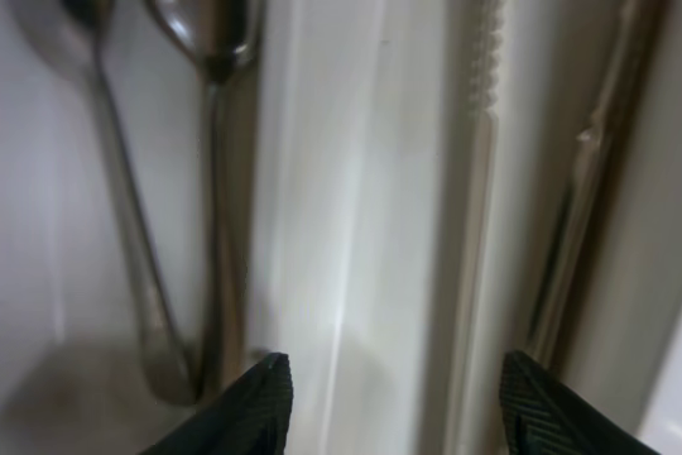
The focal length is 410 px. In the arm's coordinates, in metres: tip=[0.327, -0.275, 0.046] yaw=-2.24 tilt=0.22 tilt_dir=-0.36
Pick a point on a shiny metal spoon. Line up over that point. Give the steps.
Shiny metal spoon: pixel (65, 24)
Spot straight below the gripper: (406, 288)
Error right in the image ≈ -0.104 m
Error up in the image ≈ 0.085 m
Image right, in the arm's axes = (cos(yaw), sin(yaw)) = (cos(-2.24), sin(-2.24)) = (-0.620, -0.784)
Image up, in the arm's axes = (-sin(yaw), cos(yaw)) = (0.784, -0.620)
Move = error right · image right + error up · image up = -0.104 · (-0.620, -0.784) + 0.085 · (0.784, -0.620) = (0.131, 0.029) m
New position = tip + move = (0.327, -0.275) + (0.131, 0.029) = (0.458, -0.246) m
Length of the move = √(0.131² + 0.029²) = 0.134 m
Lined up before moving (within 0.02 m)? 0.134 ≥ 0.02, so no
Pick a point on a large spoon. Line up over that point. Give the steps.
Large spoon: pixel (211, 27)
Spot straight below the gripper: (406, 288)
Error right in the image ≈ -0.059 m
Error up in the image ≈ 0.085 m
Image right, in the arm's axes = (cos(yaw), sin(yaw)) = (cos(-2.24), sin(-2.24)) = (-0.620, -0.784)
Image up, in the arm's axes = (-sin(yaw), cos(yaw)) = (0.784, -0.620)
Move = error right · image right + error up · image up = -0.059 · (-0.620, -0.784) + 0.085 · (0.784, -0.620) = (0.103, -0.006) m
New position = tip + move = (0.327, -0.275) + (0.103, -0.006) = (0.430, -0.281) m
Length of the move = √(0.103² + (-0.006)²) = 0.103 m
Lined up before moving (within 0.02 m)? 0.103 ≥ 0.02, so no
